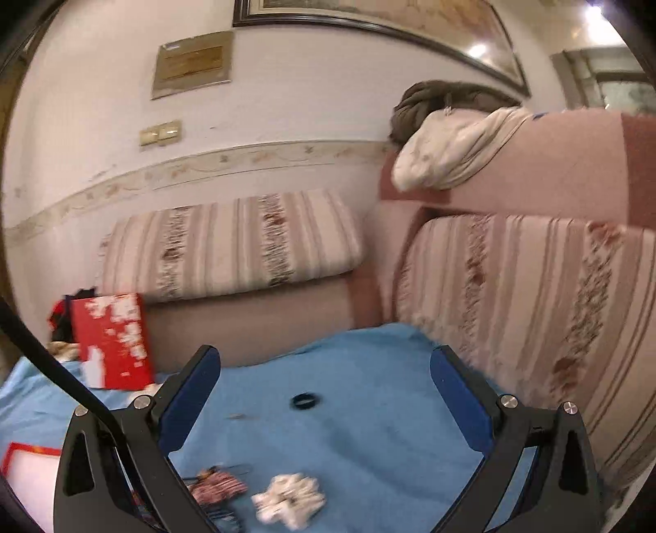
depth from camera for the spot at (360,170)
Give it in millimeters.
899
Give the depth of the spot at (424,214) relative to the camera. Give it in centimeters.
64.0
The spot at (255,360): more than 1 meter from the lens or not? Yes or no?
no
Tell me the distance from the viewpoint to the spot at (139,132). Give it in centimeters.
63.3
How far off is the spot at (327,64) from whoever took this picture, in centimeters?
73.9
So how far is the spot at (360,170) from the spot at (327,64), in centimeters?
47.7
